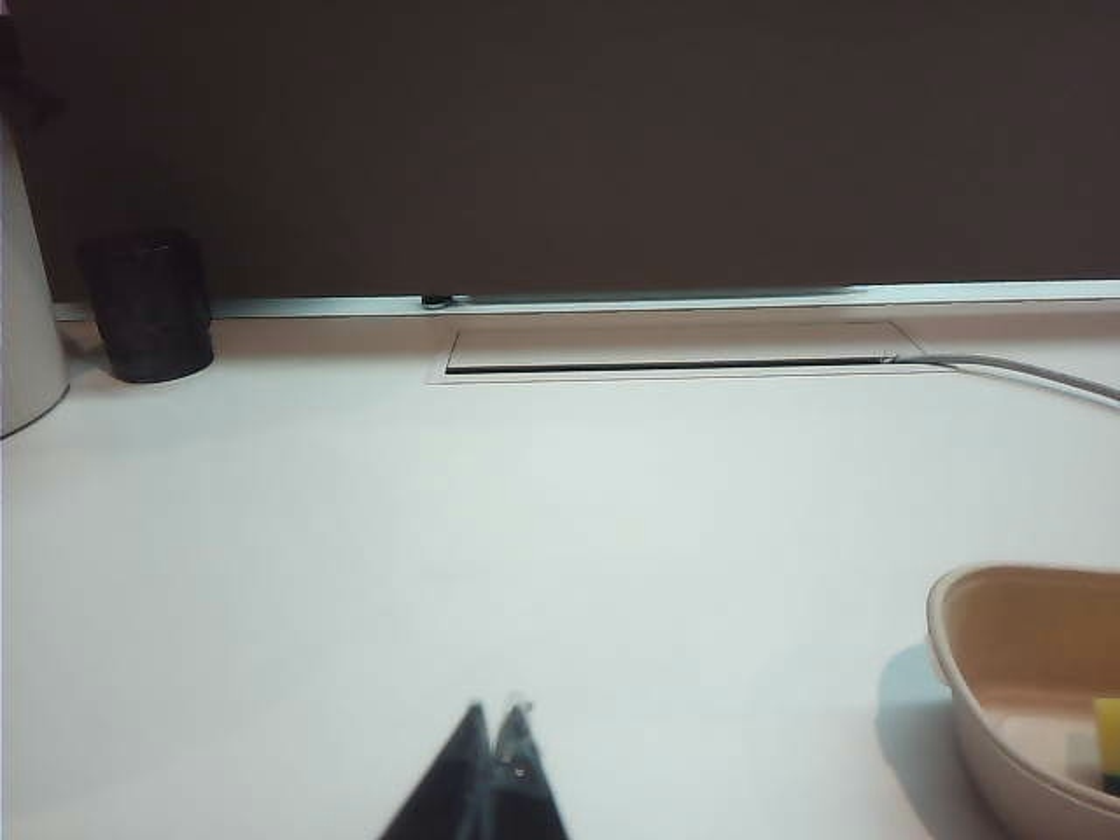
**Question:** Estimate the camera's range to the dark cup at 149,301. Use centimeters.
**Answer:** 57.5 centimeters

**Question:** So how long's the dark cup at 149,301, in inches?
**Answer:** 4.3 inches

